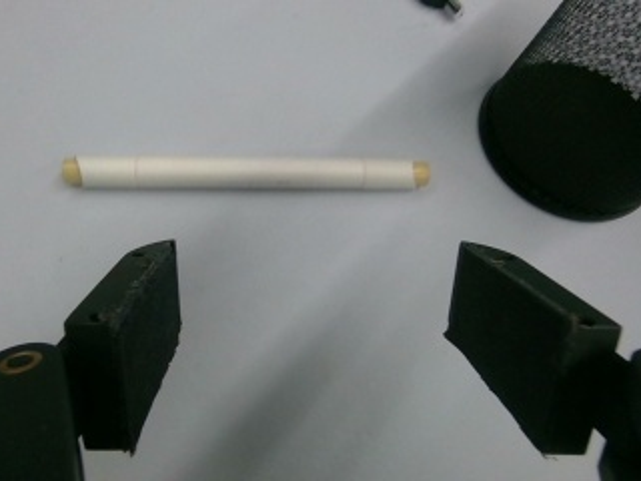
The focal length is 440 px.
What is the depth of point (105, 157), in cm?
17.1
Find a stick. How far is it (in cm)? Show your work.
Pixel: (245, 173)
Opposite edges: (63, 173), (429, 173)
Size in the image = 429 - 63 = 366 px
Real size ~ 14.7 cm
Distance from the camera = focal length * real size / size in the image = 440 * 14.7 / 366 = 17.7 cm
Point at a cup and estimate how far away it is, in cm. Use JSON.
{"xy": [595, 111], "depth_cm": 15.7}
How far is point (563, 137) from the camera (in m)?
0.170
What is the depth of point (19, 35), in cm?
20.4
